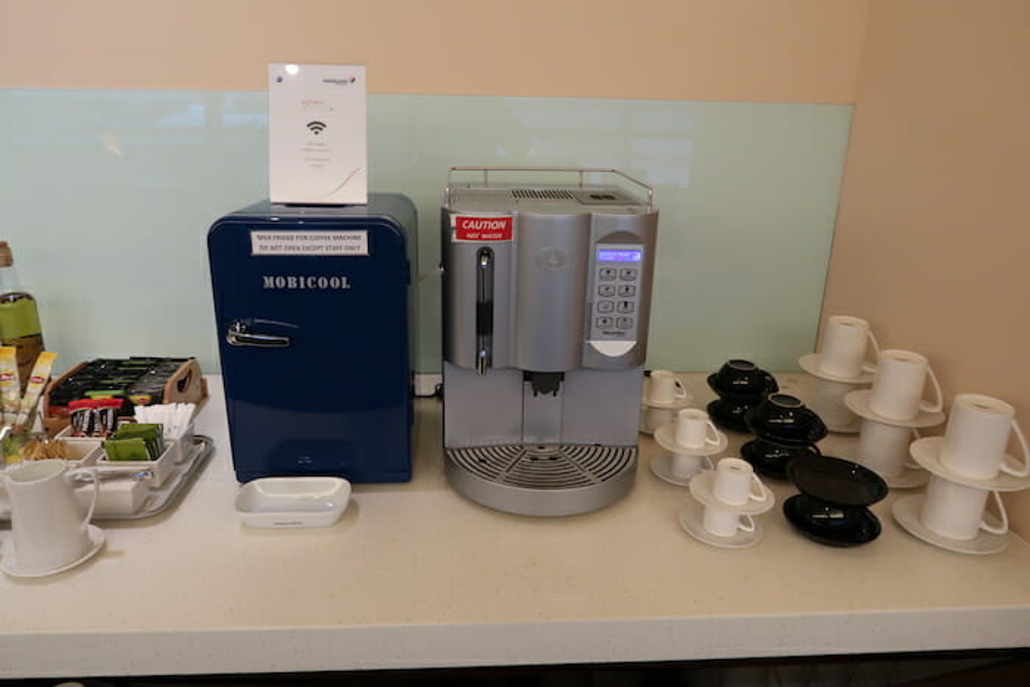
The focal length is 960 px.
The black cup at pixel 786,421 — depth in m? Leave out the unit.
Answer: 1.40
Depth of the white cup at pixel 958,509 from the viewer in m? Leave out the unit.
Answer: 1.26
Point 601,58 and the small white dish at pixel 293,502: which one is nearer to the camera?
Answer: small white dish at pixel 293,502
